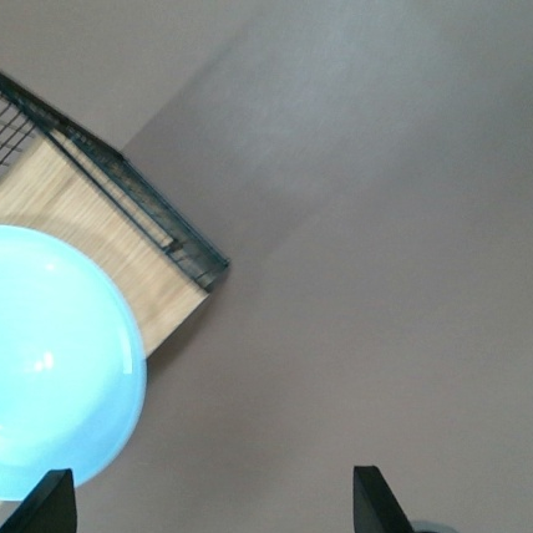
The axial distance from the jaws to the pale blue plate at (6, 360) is 166 millimetres.
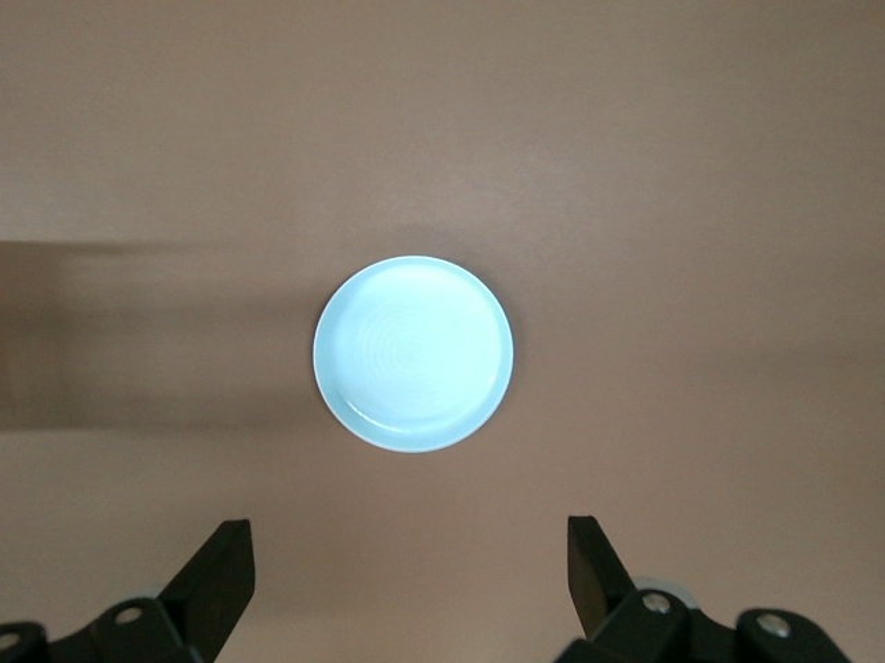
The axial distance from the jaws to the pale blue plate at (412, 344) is 348 millimetres.
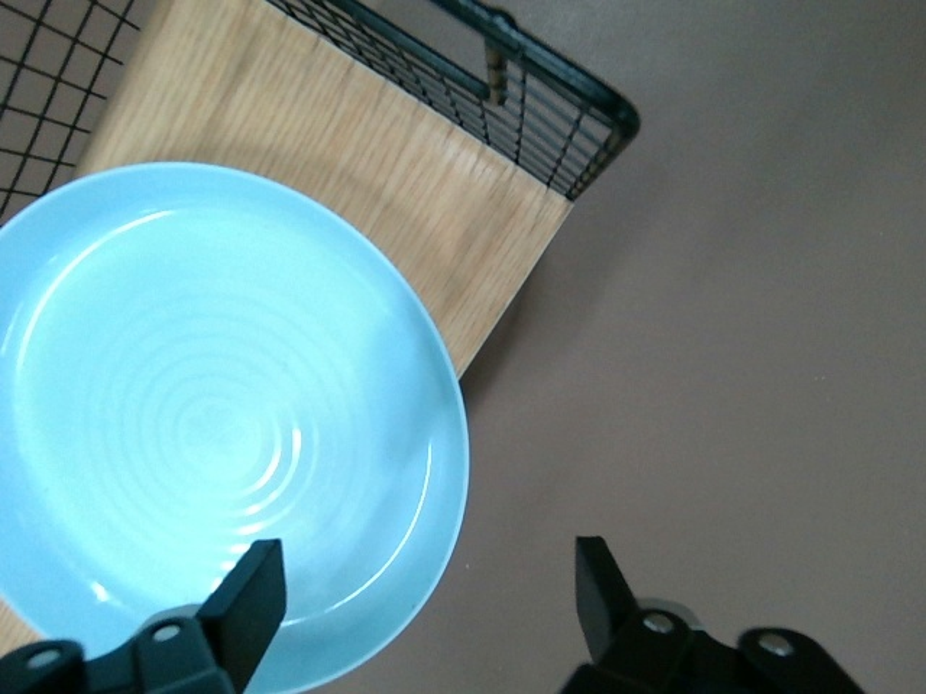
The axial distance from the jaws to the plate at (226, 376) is 38 millimetres.
